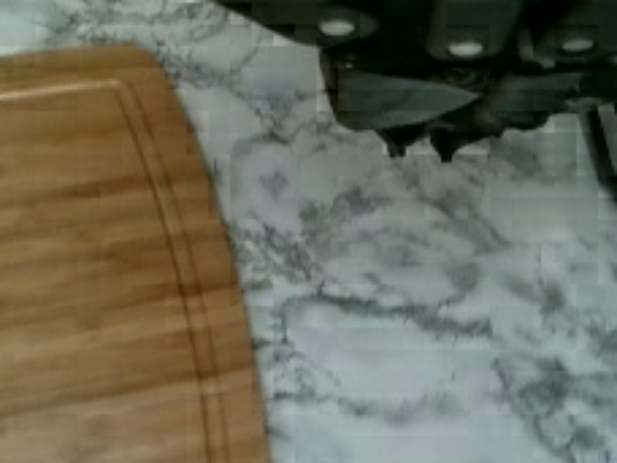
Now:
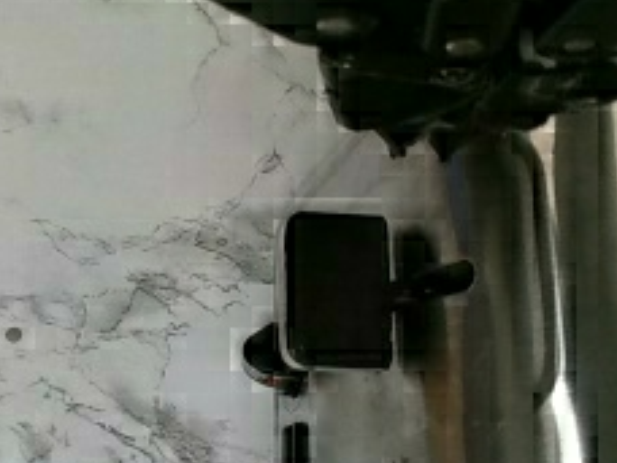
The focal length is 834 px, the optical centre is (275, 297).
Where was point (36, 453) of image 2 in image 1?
[409, 182]
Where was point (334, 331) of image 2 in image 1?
out of view
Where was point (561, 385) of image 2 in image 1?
out of view
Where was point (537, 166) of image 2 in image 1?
out of view
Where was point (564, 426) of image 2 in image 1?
out of view
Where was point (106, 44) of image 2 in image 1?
out of view
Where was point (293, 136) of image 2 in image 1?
out of view
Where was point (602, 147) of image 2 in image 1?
out of view
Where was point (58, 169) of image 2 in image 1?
out of view
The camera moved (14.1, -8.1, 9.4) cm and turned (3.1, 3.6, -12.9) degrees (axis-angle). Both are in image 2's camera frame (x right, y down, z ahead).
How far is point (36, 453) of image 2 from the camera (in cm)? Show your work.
Match in image 1: (409, 182)
Lens distortion: small
Without the rotation = (409, 182) rotated by (-3.1, -3.6, 12.9) degrees = (372, 255)
Disparity in x = 372 - 36 = 336 px
Pixels from centre = 372 - 275 = 97 px
Depth = (focal length * move right - pixels from centre * move ahead) / disparity = (834 * 14.1 - 97 * 9.4) / 336 = (11759.4 - 911.8) / 336 = 10847.6 / 336 = 32.3 cm
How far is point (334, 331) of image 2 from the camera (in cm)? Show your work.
Match in image 1: out of view, so can't triangulate
Depth ≈ 19.9 cm
